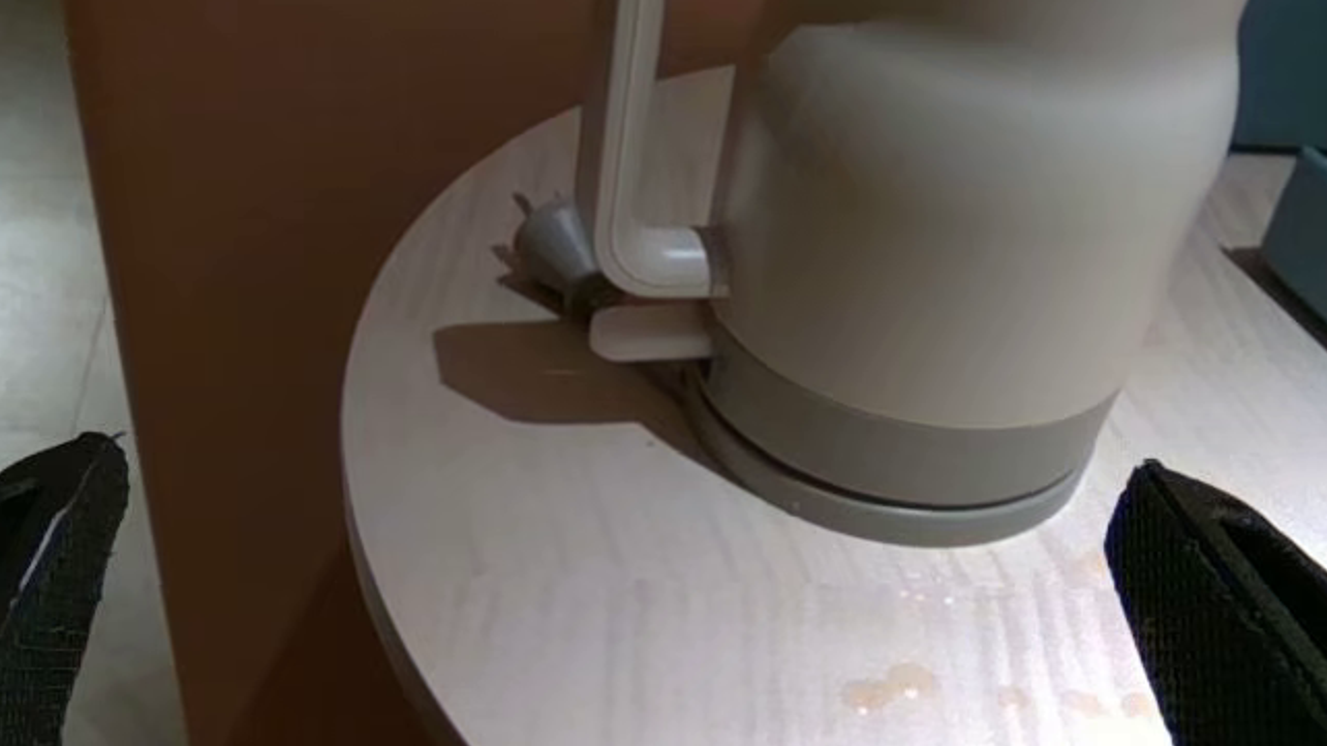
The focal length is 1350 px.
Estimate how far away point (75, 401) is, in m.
1.115
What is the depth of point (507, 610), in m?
0.381
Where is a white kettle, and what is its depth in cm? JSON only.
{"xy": [962, 145], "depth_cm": 32.6}
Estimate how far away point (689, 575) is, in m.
0.402
